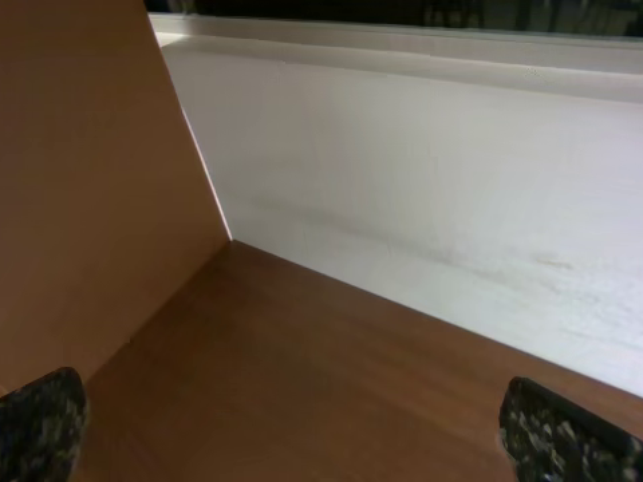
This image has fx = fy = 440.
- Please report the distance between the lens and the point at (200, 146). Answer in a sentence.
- From the lens, the point at (200, 146) is about 70.1 centimeters away.
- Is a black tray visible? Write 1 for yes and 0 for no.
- 0
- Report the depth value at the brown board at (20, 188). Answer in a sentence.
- The brown board at (20, 188) is at a depth of 49.4 centimeters.
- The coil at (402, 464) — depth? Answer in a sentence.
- I don't see the coil anywhere in the frame.
